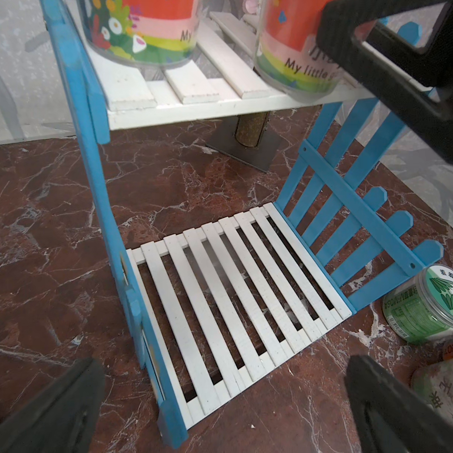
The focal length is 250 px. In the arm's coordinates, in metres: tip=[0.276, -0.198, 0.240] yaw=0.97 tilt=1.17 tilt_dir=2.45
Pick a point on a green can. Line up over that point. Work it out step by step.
Green can: pixel (433, 307)
Spot straight below the gripper: (178, 421)
Gap right in the image ≈ 0.309 m
Gap up in the image ≈ 0.111 m
Image right, in the arm's axes = (cos(yaw), sin(yaw)) = (cos(0.97), sin(0.97)) = (0.565, 0.825)
Image up, in the arm's axes = (-sin(yaw), cos(yaw)) = (-0.825, 0.565)
Move = gap right × image right + gap up × image up = 0.309 × (0.565, 0.825) + 0.111 × (-0.825, 0.565) = (0.083, 0.318) m
Goal = tip + move = (0.276, -0.198) + (0.083, 0.318) = (0.359, 0.120) m
Length of the move = √(0.083² + 0.318²) = 0.329 m
Lined up before the move (within 0.02 m)? 0.329 ≥ 0.02, so no
